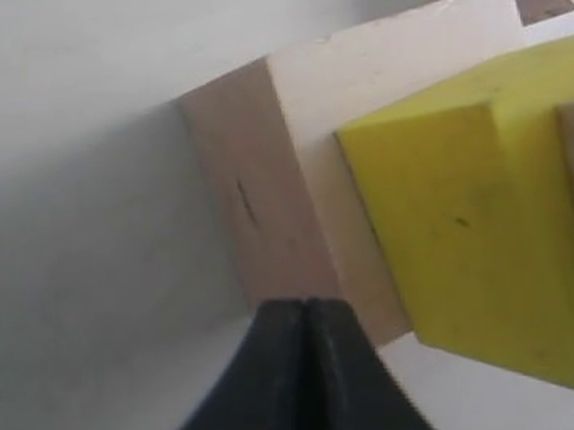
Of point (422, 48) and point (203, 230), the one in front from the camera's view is point (422, 48).
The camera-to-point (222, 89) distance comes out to twenty-two centimetres.
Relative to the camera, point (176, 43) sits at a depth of twenty-six centimetres.
